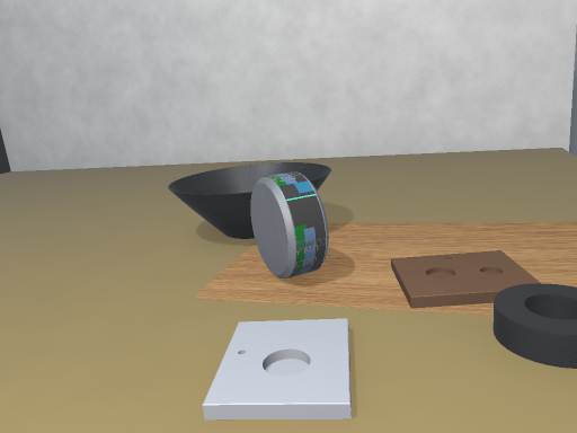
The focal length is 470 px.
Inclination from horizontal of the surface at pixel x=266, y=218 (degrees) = 90
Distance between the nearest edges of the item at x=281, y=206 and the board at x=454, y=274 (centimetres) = 5.5
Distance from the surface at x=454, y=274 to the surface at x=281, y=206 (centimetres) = 13.9
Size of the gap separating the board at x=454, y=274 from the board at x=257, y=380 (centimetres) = 5.0
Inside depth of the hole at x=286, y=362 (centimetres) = 0.6
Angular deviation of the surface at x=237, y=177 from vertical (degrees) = 39
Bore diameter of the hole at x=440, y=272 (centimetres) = 2.1
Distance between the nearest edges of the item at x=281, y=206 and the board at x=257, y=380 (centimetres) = 6.4
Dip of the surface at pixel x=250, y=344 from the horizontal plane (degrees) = 0
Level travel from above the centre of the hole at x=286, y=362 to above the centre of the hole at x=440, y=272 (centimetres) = 15.4
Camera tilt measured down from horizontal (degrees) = 15
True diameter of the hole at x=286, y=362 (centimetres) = 2.6
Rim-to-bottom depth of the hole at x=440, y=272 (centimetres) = 0.4
